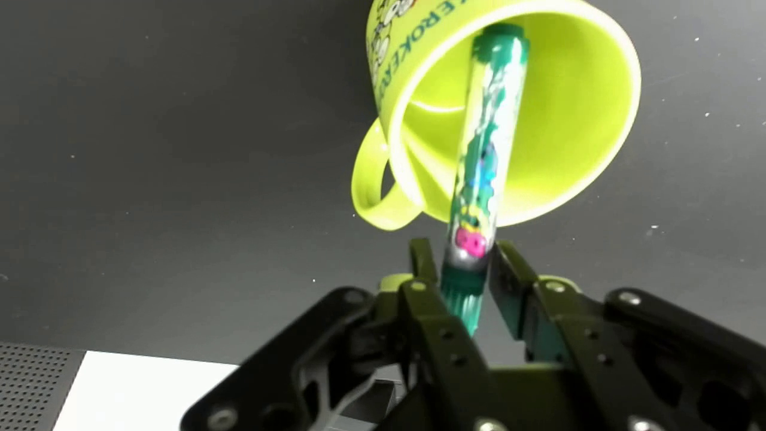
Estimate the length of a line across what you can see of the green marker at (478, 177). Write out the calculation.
Real span ~ 1.7 cm
Edges: (457, 175), (505, 181)
Span in the image = sqrt((505 - 457)**2 + (181 - 175)**2) = 48 px
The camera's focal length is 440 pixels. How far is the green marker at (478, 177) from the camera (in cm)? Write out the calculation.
Depth = focal length * real span / span in the image = 440 * 1.7 / 48 = 15.6 cm
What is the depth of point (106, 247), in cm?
28.6
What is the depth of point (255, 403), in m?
0.08
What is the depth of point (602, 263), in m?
0.36
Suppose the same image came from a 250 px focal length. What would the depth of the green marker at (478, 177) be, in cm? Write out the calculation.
Depth = focal length * real span / span in the image = 250 * 1.7 / 48 = 8.9 cm
